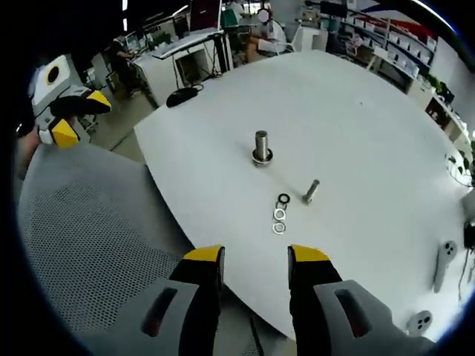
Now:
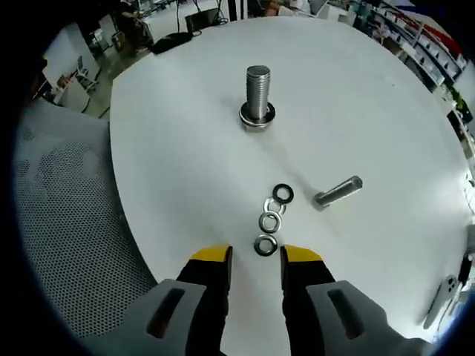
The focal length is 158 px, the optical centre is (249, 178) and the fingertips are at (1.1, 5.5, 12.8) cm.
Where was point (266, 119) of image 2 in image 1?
[268, 158]
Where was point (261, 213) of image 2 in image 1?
[273, 211]
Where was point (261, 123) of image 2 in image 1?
[265, 161]
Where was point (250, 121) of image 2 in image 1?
[259, 160]
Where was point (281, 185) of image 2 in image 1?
[282, 194]
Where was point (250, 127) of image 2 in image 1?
[259, 164]
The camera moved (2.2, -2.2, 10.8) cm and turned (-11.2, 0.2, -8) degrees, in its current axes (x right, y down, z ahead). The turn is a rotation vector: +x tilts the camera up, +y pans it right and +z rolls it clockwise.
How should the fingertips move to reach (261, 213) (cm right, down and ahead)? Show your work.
Match in image 1: (273, 211)
Lens distortion: small
Without the rotation = (273, 211) rotated by (11.2, -0.2, 8) degrees = (269, 183)
Shift in y = 183 − 213 = -30 px
Pixels from centre = 183 − 178 = 5 px
Depth = (focal length × move down − pixels from centre × move ahead) ÷ shift = (158 × (-2.2) − 5 × 10.8) ÷ (-30) = (-347.6 − 54) ÷ (-30) = -401.6 ÷ (-30) = 13.4 cm
Right of the camera = (x − centre x) × depth ÷ focal length = (261 − 249) × 13.4 ÷ 158 = 1.0 cm
Down from the camera = (y − centre y) × depth ÷ focal length = (213 − 178) × 13.4 ÷ 158 = 3.0 cm
Offset = (right, down, depth) − fingertips = (1.0, 3.0, 13.4) − (1.1, 5.5, 12.8) = (-0.1, -2.5, 0.6) cm
Is that point where the fingertips would close? no
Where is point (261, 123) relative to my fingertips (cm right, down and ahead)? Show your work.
Match in image 1: (265, 161)
Lens distortion: small
Without the rotation = (265, 161) rotated by (11.2, -0.2, 8) degrees = (270, 131)
Shift in x = 270 − 261 = 9 px, too small to triangulate
Depth ≈ 14.4 cm
Right of the camera ≈ 1.2 cm
Down from the camera ≈ -5.3 cm
Offset = (right, down, depth) − fingertips = (1.2, -5.3, 14.4) − (1.1, 5.5, 12.8) = (0.1, -10.8, 1.6) cm
Is that point where the fingertips would close? no
